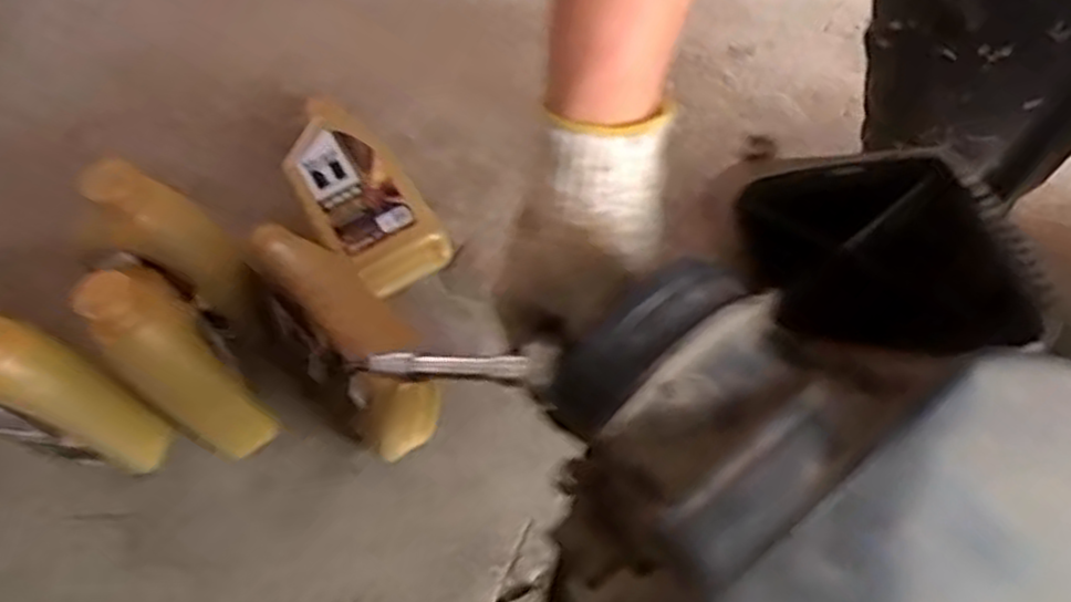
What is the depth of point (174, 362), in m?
0.630
